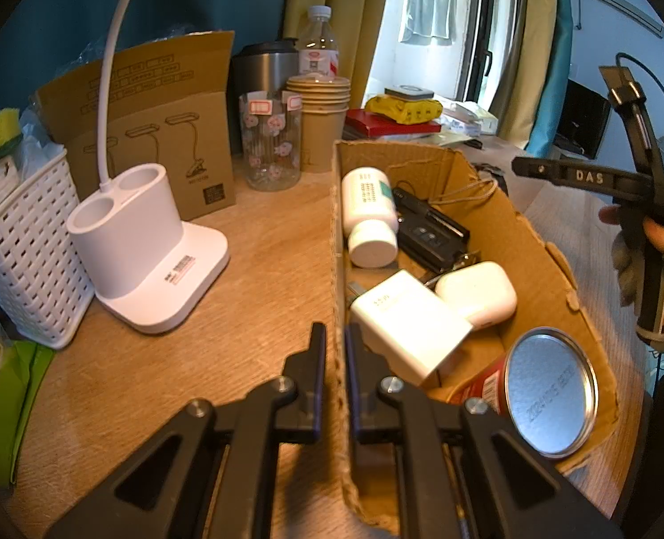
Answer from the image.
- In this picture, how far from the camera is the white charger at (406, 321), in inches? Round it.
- 5 inches
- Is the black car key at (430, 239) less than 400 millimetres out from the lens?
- yes
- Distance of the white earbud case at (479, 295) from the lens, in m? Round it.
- 0.15 metres
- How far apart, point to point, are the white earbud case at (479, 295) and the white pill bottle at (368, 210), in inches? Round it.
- 4 inches
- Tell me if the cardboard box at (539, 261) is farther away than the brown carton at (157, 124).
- no
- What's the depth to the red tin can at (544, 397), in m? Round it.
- 0.07 metres
